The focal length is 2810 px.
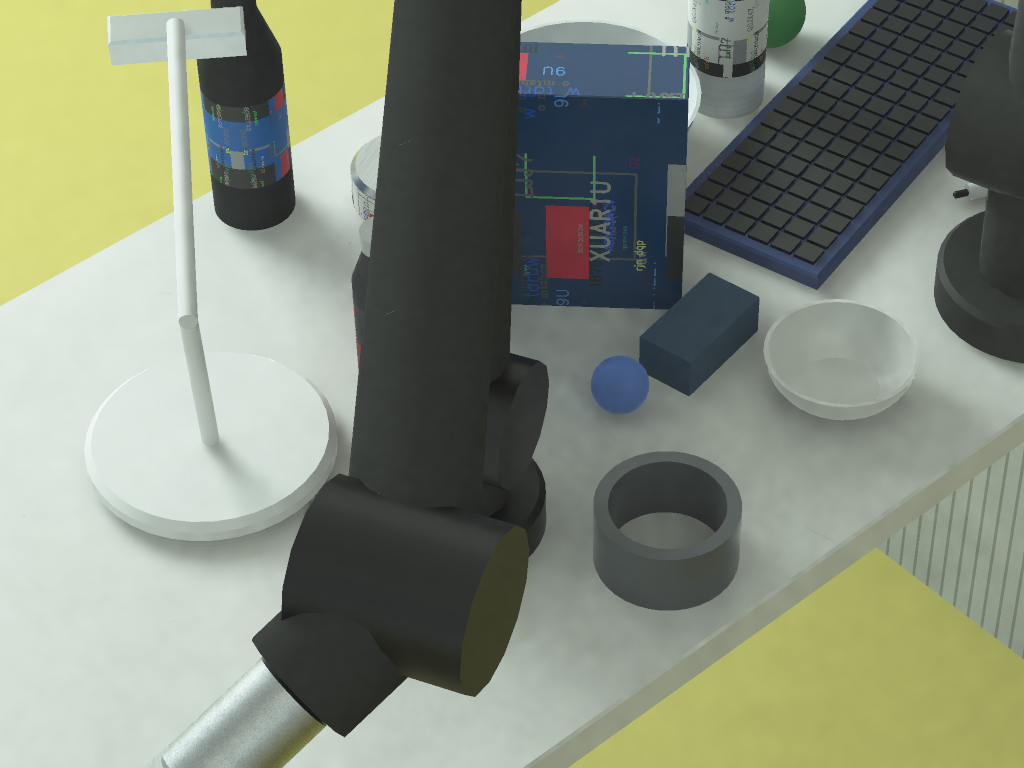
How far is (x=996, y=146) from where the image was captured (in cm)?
184.8

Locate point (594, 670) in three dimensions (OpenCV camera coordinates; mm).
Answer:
(51, 179, 1754)

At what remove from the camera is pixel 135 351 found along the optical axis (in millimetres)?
1966

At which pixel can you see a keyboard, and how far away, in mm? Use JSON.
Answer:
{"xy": [842, 137], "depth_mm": 2094}

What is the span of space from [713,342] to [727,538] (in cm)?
19.7

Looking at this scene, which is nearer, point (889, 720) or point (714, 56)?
point (714, 56)

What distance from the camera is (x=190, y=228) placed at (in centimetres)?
176.2

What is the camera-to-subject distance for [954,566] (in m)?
2.728

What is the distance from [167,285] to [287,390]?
159 millimetres

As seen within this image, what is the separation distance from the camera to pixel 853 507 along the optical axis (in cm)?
184.8

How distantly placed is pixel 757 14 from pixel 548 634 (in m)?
0.548

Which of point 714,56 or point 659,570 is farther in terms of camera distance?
point 714,56

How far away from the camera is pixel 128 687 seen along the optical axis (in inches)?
68.91

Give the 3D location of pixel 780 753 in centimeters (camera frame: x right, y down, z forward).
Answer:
(25.2, 34.6, 263.7)

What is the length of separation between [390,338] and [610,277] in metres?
0.626

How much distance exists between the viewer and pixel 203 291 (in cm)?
200.9

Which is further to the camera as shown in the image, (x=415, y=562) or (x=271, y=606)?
(x=271, y=606)

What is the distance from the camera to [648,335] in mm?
1921
